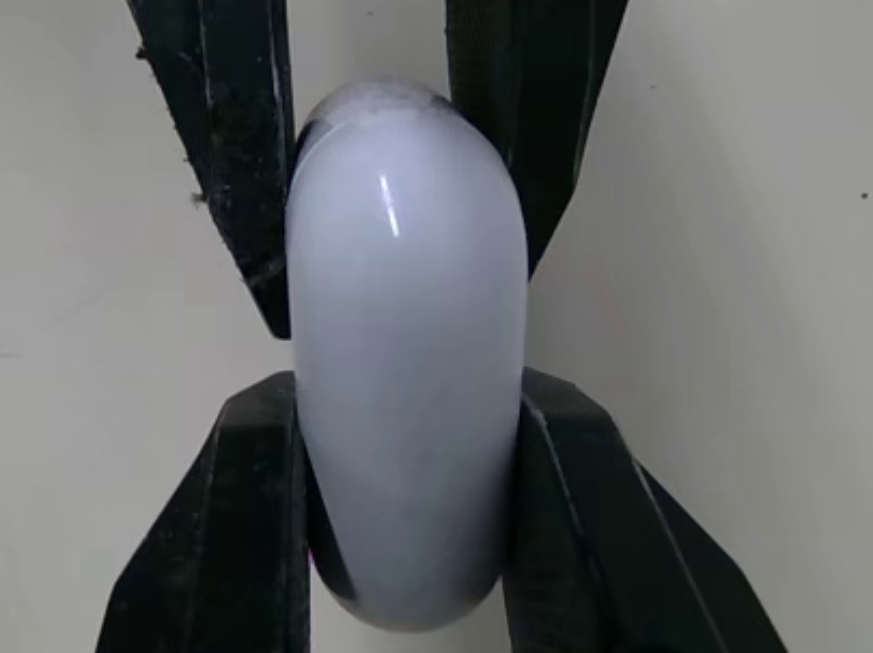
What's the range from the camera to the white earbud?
Approx. 6.7 centimetres.

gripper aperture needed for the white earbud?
Approx. 2.0 centimetres.

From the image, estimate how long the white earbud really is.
Approx. 5.0 centimetres.

